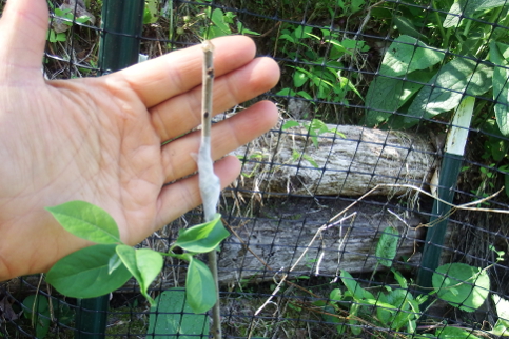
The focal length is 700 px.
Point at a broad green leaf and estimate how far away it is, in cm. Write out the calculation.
Location: (450, 88)
Edge pixels: (405, 119), (487, 65)
Size in pixels = √((487 - 405)² + (119 - 65)²) = 98 px
Actual size ≈ 17.9 cm
Distance = focal length · actual size / size in pixels = 700 · 17.9 / 98 = 127.9 cm
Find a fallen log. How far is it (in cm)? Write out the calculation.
Location: (333, 161)
Edge pixels: (242, 167), (434, 159)
Size in pixels = √((434 - 242)² + (167 - 159)²) = 192 px
Actual size ≈ 36.0 cm
Distance = focal length · actual size / size in pixels = 700 · 36.0 / 192 = 131.2 cm
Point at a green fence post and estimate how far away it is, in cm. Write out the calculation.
Location: (445, 194)
Edge pixels: (422, 307), (468, 97)
Size in pixels = √((468 - 422)² + (307 - 97)²) = 215 px
Actual size ≈ 40.4 cm
Distance = focal length · actual size / size in pixels = 700 · 40.4 / 215 = 131.5 cm
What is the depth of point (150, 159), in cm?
95.3
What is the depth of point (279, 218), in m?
1.32
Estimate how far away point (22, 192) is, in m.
0.90
